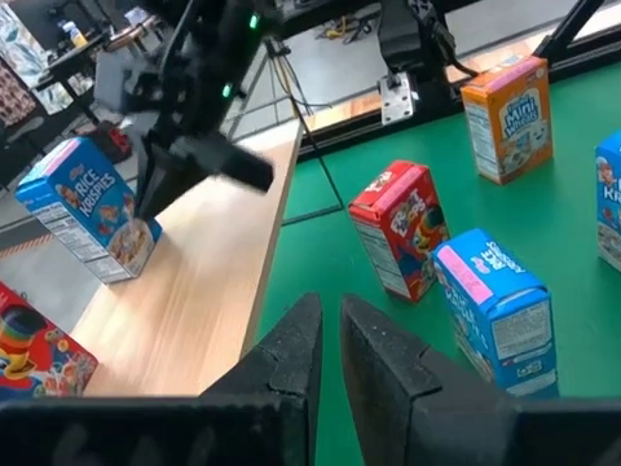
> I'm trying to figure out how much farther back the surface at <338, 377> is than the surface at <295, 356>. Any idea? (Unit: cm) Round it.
33 cm
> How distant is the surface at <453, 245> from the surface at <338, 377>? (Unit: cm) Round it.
18 cm
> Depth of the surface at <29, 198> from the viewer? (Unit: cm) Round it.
32 cm
